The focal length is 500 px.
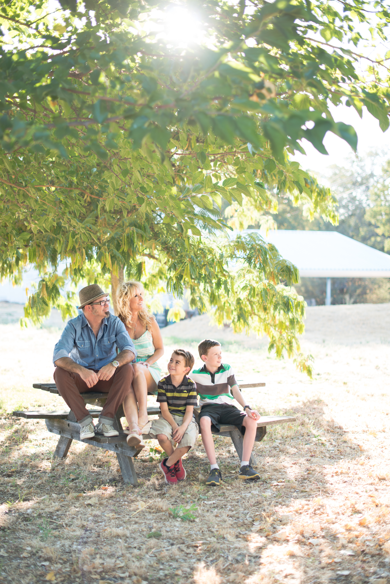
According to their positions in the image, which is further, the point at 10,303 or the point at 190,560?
the point at 10,303

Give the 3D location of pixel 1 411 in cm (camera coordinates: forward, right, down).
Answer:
(701, -272, 169)

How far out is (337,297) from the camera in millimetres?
36344

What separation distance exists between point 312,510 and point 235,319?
394 cm

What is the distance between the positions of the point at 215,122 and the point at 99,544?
2498 mm

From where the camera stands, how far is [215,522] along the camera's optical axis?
328 cm

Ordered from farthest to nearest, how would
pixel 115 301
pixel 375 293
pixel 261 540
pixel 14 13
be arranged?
1. pixel 375 293
2. pixel 115 301
3. pixel 14 13
4. pixel 261 540

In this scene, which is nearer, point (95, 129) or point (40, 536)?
point (95, 129)

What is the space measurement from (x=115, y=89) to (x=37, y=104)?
4.25 ft

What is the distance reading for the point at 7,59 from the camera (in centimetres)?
247

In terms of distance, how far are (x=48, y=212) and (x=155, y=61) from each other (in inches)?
88.0

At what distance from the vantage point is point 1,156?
11.5ft

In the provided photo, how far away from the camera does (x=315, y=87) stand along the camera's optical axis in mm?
2160

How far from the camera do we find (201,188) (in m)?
3.54

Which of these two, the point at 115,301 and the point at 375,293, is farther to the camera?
the point at 375,293

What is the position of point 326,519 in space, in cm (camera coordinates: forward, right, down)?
(329, 87, 150)

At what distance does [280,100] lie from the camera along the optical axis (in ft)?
7.61

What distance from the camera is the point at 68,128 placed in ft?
6.62

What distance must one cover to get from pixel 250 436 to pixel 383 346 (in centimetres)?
1212

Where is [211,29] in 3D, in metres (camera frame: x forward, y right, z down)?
(3.35, 0.11, -1.77)

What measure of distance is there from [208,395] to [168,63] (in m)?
2.76

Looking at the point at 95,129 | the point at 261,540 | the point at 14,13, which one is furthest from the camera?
the point at 14,13

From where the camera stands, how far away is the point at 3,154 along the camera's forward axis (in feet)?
11.8
